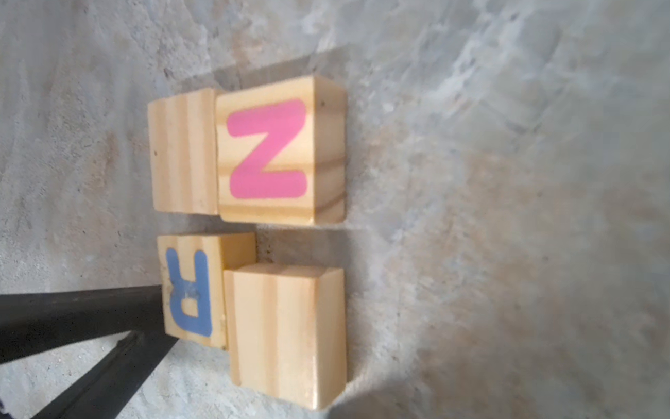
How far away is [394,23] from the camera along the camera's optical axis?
0.081 m

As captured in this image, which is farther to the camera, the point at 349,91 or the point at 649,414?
the point at 349,91

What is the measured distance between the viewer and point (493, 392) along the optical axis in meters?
0.070

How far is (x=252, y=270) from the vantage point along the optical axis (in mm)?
85

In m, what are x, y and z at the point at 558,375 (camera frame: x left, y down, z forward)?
(-0.043, 0.030, 0.065)

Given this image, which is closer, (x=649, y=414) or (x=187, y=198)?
(x=649, y=414)

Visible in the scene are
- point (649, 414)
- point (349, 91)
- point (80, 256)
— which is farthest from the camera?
point (80, 256)

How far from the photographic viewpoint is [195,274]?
0.312 feet

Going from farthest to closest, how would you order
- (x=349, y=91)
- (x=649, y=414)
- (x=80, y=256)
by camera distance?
(x=80, y=256) > (x=349, y=91) > (x=649, y=414)

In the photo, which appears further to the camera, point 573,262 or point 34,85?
point 34,85

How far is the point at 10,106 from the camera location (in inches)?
7.65

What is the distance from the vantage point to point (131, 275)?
140 mm

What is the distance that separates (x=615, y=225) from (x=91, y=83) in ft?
0.593

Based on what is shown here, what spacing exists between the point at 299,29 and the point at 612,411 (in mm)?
102

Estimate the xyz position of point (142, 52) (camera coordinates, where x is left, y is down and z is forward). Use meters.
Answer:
(0.069, -0.052, 0.129)

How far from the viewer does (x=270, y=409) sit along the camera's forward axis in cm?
10.2

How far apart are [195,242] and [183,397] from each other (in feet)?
0.226

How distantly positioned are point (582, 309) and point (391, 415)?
0.156ft

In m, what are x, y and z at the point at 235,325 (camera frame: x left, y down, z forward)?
(0.026, 0.029, 0.086)

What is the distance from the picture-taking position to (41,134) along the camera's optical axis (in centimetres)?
17.6

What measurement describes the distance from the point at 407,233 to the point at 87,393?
0.354 feet

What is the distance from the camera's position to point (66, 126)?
16.2 centimetres
